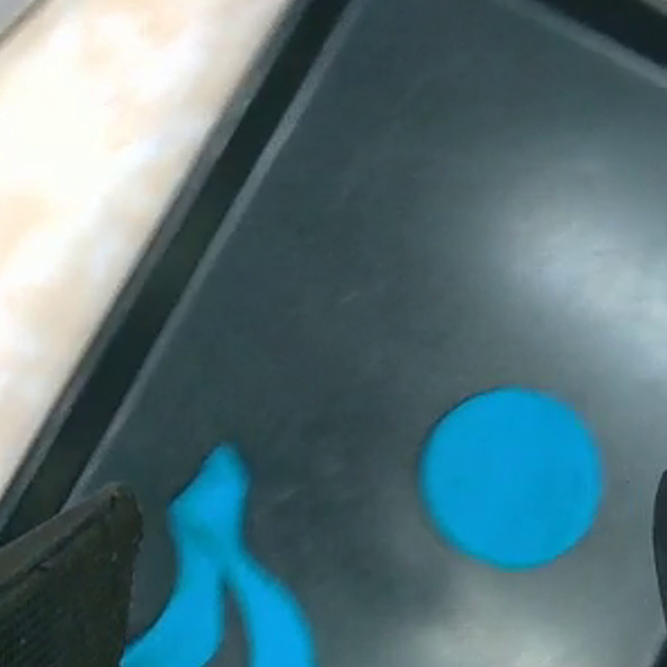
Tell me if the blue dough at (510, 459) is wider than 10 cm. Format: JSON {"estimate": false}
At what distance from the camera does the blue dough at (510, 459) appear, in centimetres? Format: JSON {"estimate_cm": 34.7}
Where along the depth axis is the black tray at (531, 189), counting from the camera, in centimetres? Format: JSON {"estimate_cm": 36.5}
